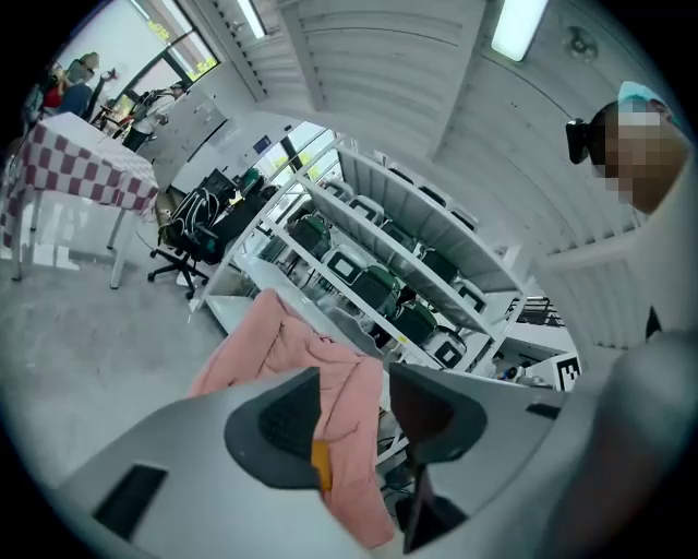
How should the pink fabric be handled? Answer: Pinch a fold and lift gently.
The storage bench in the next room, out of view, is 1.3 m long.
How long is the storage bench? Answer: 1.3 m
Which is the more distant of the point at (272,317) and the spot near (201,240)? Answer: spot near (201,240)
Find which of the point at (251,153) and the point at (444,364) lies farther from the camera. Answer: point at (251,153)
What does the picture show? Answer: A gripper is over a piece of pink fabric in a bright room with a white shelving rack, a table with a checkered cloth, an office chair and a few people.
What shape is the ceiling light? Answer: The ceiling light is a long rectangle.
